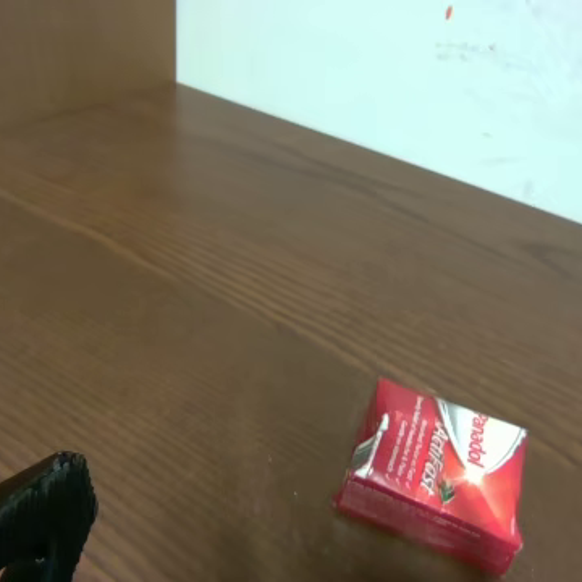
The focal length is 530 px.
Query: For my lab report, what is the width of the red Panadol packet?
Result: About 7.9 centimeters.
